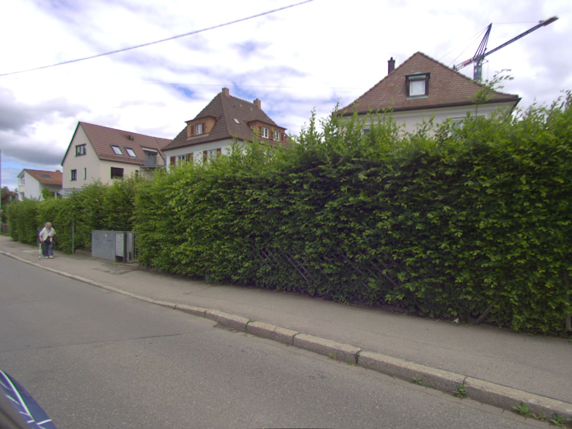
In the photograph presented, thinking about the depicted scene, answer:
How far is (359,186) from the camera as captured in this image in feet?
19.7

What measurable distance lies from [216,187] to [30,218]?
63.9ft

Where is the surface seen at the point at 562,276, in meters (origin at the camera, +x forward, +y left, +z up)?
(4.12, -3.28, -0.71)

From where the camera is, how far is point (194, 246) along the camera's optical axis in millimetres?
9445

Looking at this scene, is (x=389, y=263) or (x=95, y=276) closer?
(x=389, y=263)

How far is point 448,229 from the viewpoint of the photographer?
4.98 m

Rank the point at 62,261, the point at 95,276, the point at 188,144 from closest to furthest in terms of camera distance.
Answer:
the point at 95,276, the point at 62,261, the point at 188,144

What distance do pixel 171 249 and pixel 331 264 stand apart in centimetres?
526

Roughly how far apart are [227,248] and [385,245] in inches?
159

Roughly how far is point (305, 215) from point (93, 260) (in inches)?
454

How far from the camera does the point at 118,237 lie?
42.8ft

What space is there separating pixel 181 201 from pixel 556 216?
26.7 ft

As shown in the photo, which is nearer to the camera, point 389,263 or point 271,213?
point 389,263

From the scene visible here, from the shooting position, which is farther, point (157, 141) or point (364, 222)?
point (157, 141)

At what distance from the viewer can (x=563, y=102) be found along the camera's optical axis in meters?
4.64

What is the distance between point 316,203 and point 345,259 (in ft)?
3.70

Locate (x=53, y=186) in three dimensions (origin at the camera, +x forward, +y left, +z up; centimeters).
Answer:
(6221, 3954, 458)

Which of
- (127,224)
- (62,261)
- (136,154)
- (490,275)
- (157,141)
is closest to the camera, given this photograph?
(490,275)

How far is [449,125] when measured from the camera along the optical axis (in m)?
5.37

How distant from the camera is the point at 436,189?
16.7ft

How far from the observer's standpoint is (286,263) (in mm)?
7156

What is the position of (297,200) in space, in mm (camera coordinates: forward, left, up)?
(6888, -220, 266)

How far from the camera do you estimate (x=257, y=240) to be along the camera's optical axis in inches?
304
